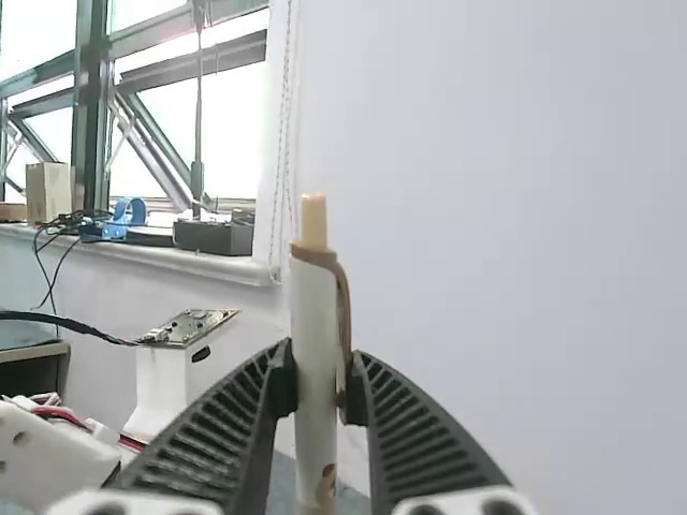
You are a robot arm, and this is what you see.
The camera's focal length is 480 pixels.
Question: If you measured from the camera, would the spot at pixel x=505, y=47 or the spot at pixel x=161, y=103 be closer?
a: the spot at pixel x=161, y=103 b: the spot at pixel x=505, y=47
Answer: b

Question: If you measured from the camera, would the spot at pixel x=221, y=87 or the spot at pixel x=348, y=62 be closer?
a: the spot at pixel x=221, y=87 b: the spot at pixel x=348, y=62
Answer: b

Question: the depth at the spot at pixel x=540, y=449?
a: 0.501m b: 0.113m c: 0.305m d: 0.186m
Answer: a

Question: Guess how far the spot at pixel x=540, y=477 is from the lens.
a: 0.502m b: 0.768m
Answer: a

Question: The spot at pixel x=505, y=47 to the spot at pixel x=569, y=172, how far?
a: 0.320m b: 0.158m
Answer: b

